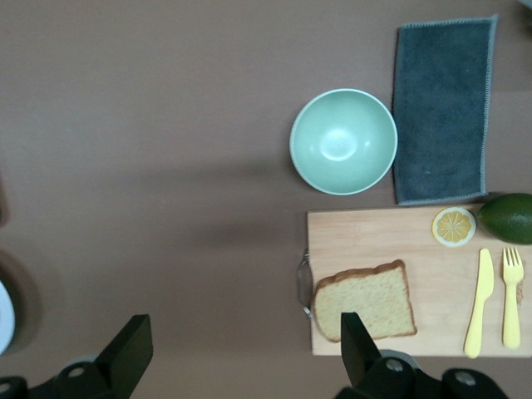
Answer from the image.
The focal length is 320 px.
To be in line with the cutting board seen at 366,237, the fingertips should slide 15.9 centimeters to the right.
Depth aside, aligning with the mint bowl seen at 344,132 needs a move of 11.8 centimeters to the right and 12.0 centimeters up.
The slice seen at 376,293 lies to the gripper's right.
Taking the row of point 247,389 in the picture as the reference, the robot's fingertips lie above it.
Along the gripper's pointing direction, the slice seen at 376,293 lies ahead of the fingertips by 29.2 centimeters.
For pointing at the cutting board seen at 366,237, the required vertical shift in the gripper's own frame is down.
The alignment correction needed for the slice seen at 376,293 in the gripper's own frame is 17.2 centimeters to the right and 11.0 centimeters down.
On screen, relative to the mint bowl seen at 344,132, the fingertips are lower.
